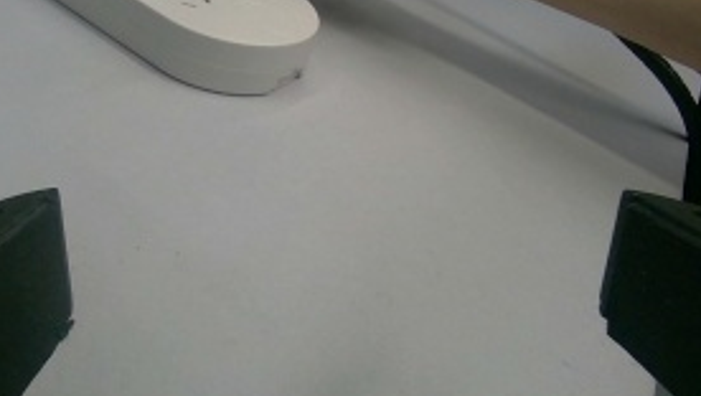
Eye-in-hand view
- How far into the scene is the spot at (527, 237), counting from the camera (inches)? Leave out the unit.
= 10.6
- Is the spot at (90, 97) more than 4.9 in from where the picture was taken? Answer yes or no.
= yes
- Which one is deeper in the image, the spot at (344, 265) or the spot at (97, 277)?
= spot at (344, 265)
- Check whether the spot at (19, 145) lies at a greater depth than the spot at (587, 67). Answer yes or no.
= no
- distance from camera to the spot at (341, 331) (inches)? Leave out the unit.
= 7.6
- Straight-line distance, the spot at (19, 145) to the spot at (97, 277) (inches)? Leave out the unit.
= 2.9
